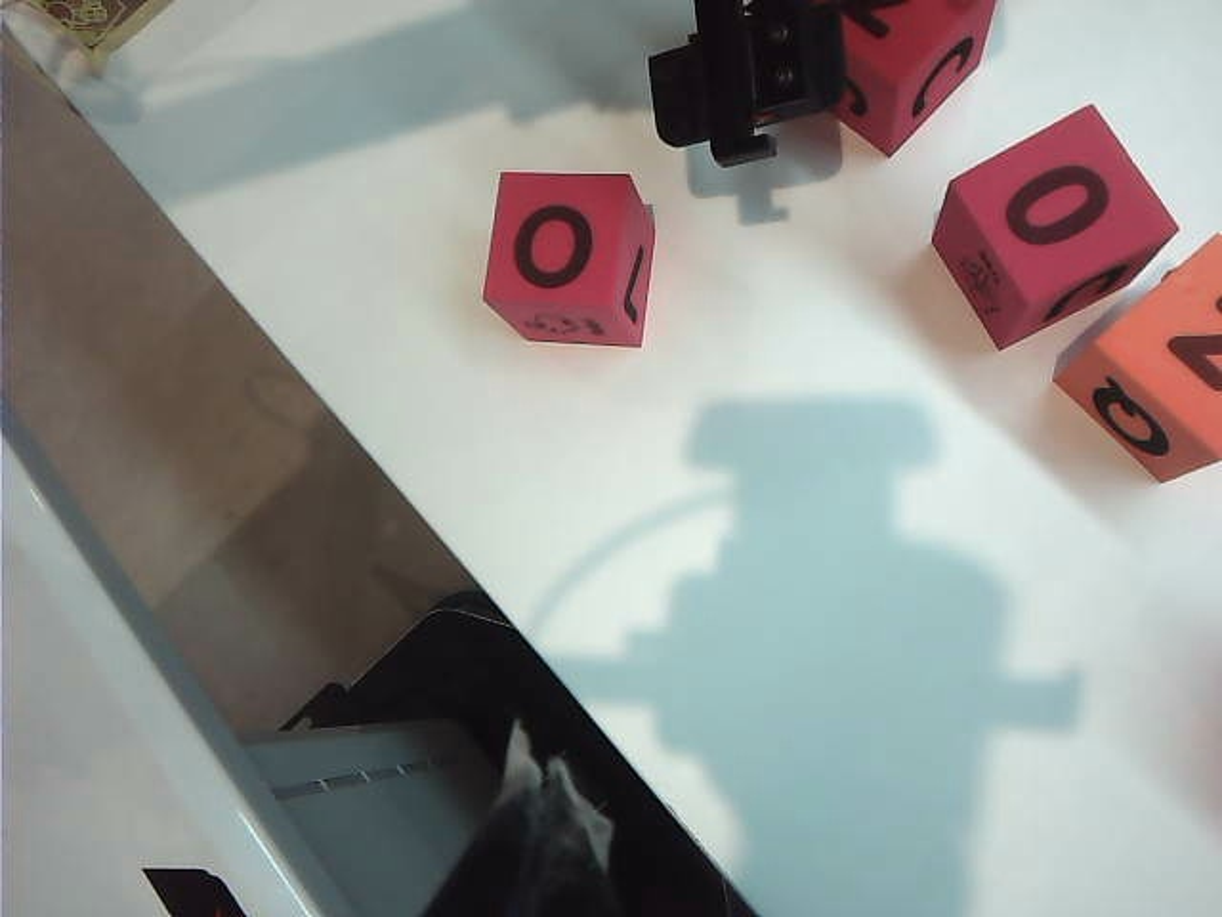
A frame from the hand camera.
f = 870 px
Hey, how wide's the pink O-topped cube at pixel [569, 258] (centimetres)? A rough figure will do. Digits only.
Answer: 6
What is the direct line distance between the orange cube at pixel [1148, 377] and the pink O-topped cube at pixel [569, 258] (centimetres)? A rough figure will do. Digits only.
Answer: 19
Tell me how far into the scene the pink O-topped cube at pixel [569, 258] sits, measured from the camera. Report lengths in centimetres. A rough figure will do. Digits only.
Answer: 31
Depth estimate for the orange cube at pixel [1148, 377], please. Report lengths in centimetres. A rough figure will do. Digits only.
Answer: 27
